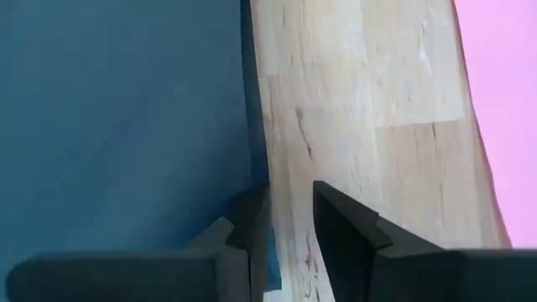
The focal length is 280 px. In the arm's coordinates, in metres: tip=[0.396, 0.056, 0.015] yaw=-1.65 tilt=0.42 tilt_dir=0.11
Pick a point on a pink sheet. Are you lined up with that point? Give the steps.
Pink sheet: pixel (498, 21)
Spot straight below the gripper: (293, 193)
Gap right in the image ≈ 0.096 m
Gap up in the image ≈ 0.081 m
Image right, in the arm's axes = (cos(yaw), sin(yaw)) = (cos(-1.65), sin(-1.65)) = (-0.079, -0.997)
Image up, in the arm's axes = (-sin(yaw), cos(yaw)) = (0.997, -0.079)
Move = gap right × image right + gap up × image up = 0.096 × (-0.079, -0.997) + 0.081 × (0.997, -0.079) = (0.073, -0.102) m
New position = tip + move = (0.396, 0.056) + (0.073, -0.102) = (0.469, -0.046) m
Distance to move = √(0.073² + (-0.102)²) = 0.125 m
Lined up (within 0.02 m)? 0.125 ≥ 0.02, so no
